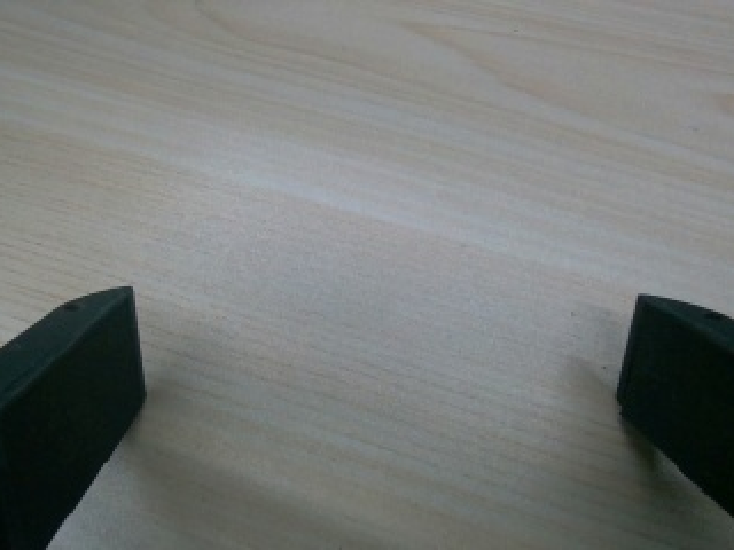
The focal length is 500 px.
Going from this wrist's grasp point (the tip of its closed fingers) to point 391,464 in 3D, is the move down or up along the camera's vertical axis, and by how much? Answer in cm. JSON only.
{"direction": "down", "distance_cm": 1.7}

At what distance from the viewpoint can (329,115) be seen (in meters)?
0.090

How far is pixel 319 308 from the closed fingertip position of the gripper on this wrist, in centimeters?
4.2

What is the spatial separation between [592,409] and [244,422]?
46mm

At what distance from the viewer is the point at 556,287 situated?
76 mm

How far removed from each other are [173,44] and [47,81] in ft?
0.081

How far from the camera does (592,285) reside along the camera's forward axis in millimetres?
76

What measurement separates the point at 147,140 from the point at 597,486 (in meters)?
0.086

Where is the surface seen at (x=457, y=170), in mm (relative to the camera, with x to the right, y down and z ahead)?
(15, -18, 85)

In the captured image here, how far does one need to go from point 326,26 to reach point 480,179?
0.047 meters

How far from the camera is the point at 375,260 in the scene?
0.250ft

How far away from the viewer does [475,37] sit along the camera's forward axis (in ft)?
0.335

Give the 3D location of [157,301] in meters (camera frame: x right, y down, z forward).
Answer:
(-0.031, 0.004, 0.070)

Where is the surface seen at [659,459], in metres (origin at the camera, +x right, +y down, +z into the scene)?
(0.037, 0.023, 0.065)

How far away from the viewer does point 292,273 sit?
0.074 m

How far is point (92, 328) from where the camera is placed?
49 mm

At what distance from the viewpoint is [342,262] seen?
0.075m

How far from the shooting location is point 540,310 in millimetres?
74

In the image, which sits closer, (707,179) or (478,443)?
(478,443)

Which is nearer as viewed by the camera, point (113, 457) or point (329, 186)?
point (113, 457)

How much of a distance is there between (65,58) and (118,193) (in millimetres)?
37

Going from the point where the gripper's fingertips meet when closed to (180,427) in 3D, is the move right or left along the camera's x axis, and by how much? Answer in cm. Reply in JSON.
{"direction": "left", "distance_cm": 2.5}

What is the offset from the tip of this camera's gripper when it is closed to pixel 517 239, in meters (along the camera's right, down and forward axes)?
(0.023, -0.012, -0.033)

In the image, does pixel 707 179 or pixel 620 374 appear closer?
pixel 620 374
